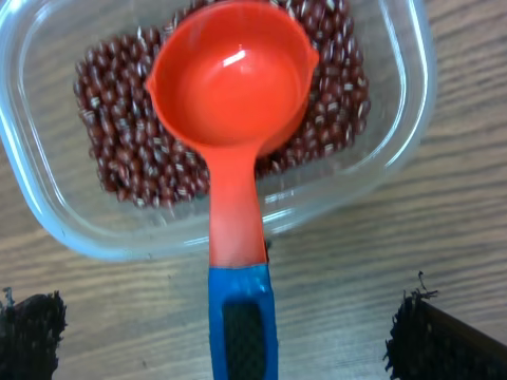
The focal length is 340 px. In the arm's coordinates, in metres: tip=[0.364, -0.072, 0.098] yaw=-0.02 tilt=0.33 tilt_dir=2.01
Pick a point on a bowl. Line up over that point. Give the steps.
Bowl: at (101, 220)
Spot straight below the gripper: (238, 290)
Offset right in the image: about -0.099 m
Offset up in the image: about -0.001 m
Image right, in the arm's axes = (cos(yaw), sin(yaw)) = (cos(-0.02), sin(-0.02)) = (1.000, -0.020)
Image up, in the arm's axes = (-sin(yaw), cos(yaw)) = (0.020, 1.000)
Move = offset right * image right + offset up * image up = -0.099 * (1.000, -0.020) + (-0.001) * (0.020, 1.000) = (-0.099, 0.001) m
New position = tip + move = (0.364, -0.072) + (-0.099, 0.001) = (0.265, -0.071) m
Length of the move = sqrt((-0.099)^2 + 0.001^2) = 0.099 m
Lined up before the move (within 0.02 m)? 0.099 >= 0.02, so no
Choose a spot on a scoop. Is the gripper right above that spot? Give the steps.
Scoop: at (228, 83)
Spot straight below the gripper: (238, 290)
Offset right in the image: about -0.012 m
Offset up in the image: about 0.073 m
Image right, in the arm's axes = (cos(yaw), sin(yaw)) = (cos(-0.02), sin(-0.02)) = (1.000, -0.020)
Image up, in the arm's axes = (-sin(yaw), cos(yaw)) = (0.020, 1.000)
Move = offset right * image right + offset up * image up = -0.012 * (1.000, -0.020) + 0.073 * (0.020, 1.000) = (-0.011, 0.073) m
New position = tip + move = (0.364, -0.072) + (-0.011, 0.073) = (0.353, 0.001) m
Length of the move = sqrt((-0.011)^2 + 0.073^2) = 0.074 m
Lined up (within 0.02 m)? 0.074 >= 0.02, so no
